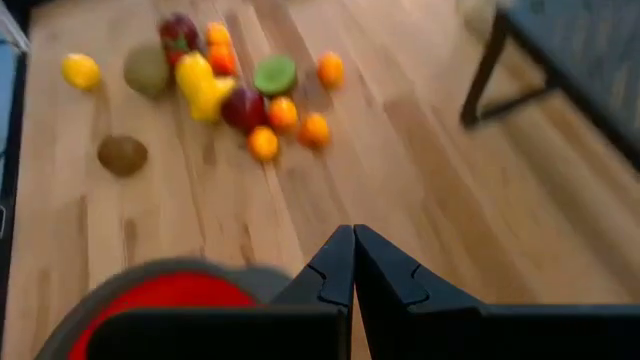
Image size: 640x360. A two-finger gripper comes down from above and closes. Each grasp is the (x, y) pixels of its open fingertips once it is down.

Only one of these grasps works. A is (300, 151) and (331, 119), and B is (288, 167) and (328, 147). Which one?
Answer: A

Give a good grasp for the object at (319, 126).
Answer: [[291, 146], [338, 127]]

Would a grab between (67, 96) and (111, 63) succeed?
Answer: Yes

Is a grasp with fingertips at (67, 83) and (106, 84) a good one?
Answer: Yes

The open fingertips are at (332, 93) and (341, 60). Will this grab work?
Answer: Yes

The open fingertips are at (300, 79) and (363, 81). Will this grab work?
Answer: No

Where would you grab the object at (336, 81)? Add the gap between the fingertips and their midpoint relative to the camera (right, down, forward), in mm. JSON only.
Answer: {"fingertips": [[310, 81], [352, 70]], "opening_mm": 50, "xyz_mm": [5, -120, 372]}

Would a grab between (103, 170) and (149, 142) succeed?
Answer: Yes

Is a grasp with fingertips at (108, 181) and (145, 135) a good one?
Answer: Yes

